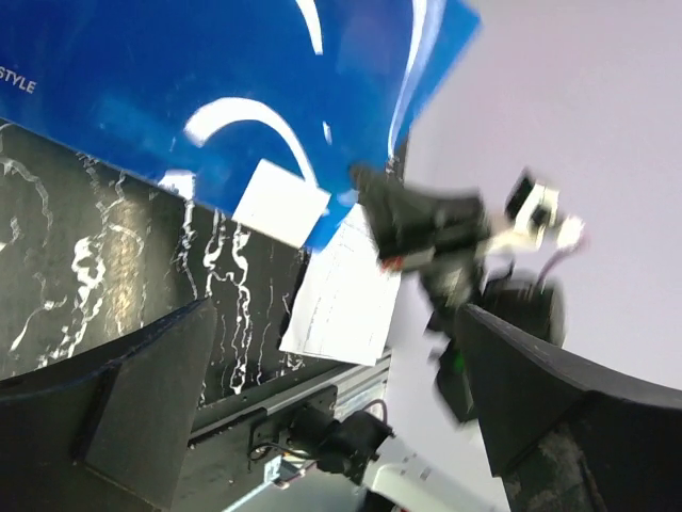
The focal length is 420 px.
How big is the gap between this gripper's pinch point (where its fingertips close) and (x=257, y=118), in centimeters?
21.6

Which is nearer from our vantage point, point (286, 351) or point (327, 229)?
point (327, 229)

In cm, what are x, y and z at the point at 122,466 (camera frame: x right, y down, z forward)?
(-4.6, 4.3, 8.6)

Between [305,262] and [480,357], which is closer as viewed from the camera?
[480,357]

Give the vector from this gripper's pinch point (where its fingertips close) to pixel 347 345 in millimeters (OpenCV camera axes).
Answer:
(11, 131, 588)

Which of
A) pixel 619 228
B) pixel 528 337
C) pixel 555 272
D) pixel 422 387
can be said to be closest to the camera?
pixel 528 337

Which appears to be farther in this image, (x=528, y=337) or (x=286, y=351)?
(x=286, y=351)

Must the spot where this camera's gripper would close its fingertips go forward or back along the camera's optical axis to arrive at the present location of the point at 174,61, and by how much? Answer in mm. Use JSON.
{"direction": "forward", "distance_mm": 119}

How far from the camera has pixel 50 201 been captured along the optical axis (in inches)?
12.47

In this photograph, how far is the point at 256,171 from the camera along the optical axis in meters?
0.34

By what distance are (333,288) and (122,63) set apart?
45.8 cm

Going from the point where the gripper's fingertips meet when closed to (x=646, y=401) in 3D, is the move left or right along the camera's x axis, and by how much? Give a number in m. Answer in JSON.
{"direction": "right", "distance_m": 0.050}

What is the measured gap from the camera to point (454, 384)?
407mm

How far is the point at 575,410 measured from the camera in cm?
7.6

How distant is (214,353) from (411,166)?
0.53 m

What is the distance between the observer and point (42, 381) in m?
0.07

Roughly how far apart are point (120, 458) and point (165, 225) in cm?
34.9

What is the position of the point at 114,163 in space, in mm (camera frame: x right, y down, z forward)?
(-169, -71, 305)

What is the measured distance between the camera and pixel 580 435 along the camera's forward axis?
0.245 ft

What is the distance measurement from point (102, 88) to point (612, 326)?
761 mm

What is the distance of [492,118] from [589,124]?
0.16 metres

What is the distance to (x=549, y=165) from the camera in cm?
71.3

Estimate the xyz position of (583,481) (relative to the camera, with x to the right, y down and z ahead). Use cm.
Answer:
(4.3, 4.0, 7.4)

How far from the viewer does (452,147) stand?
802mm

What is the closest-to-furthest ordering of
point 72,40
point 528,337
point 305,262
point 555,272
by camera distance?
point 528,337 → point 72,40 → point 305,262 → point 555,272

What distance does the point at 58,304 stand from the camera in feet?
1.10

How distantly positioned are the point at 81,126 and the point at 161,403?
0.25m
